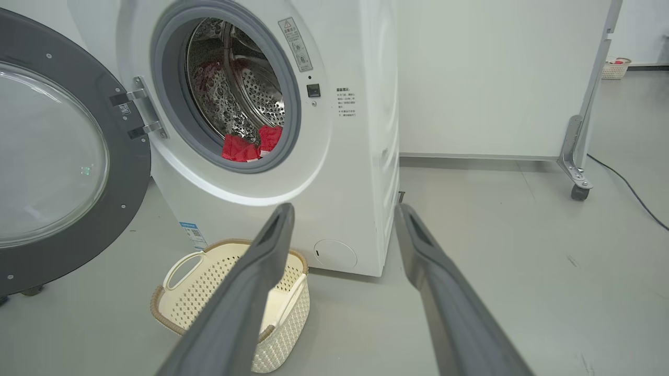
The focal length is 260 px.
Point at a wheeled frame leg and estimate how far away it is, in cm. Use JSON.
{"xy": [581, 188], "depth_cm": 75.5}
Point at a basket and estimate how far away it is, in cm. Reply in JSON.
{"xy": [180, 299], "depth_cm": 54.3}
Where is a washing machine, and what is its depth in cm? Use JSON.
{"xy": [142, 80], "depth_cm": 51.2}
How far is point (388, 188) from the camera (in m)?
0.638
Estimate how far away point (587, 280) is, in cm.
54.4
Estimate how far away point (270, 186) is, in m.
0.572
